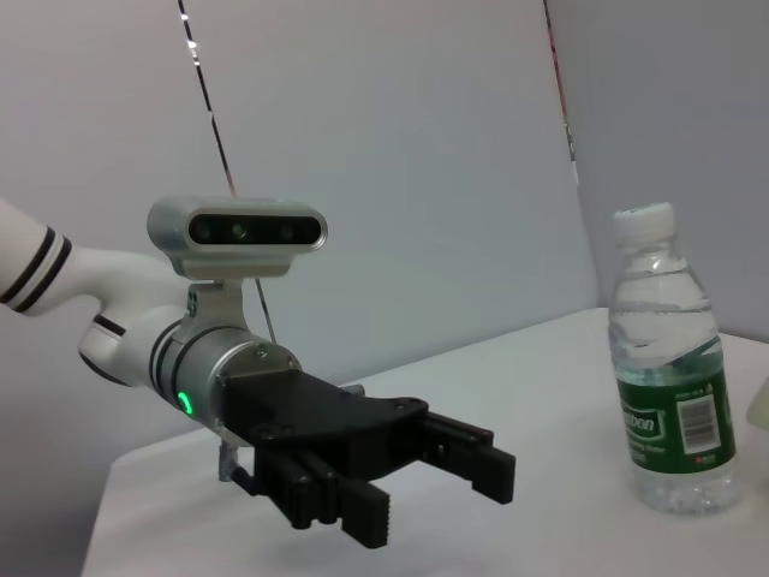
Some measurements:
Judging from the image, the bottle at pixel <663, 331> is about 17.7 centimeters long.
